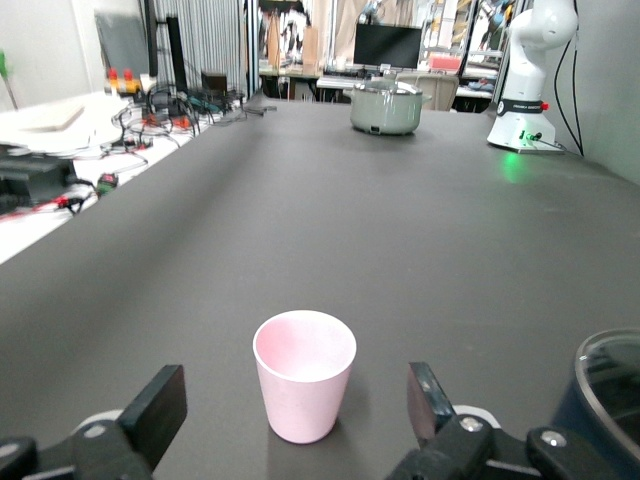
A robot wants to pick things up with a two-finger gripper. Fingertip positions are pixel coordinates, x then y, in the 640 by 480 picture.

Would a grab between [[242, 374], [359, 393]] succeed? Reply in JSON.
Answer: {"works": true}

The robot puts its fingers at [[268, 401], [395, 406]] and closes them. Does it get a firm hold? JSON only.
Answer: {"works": false, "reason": "finger_hits_object"}

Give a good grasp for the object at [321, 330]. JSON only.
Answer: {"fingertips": [[245, 367], [361, 370]]}

